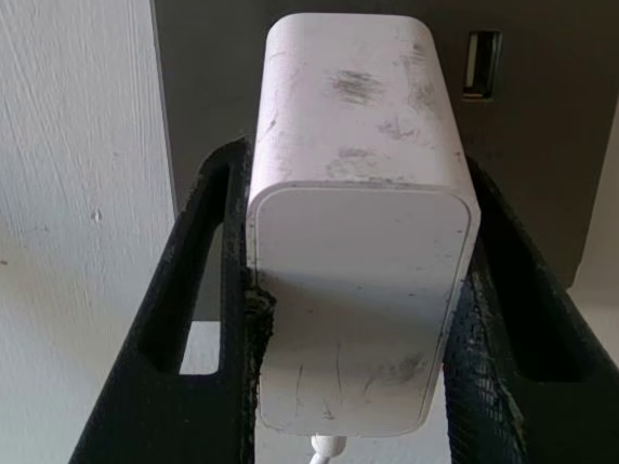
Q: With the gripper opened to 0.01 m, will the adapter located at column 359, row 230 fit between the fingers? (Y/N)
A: N
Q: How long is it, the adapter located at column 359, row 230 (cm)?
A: 6.9 cm
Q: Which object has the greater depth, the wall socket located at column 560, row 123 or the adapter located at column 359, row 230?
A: The wall socket
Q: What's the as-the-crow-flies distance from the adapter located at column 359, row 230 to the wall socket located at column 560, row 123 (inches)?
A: 2.4 in
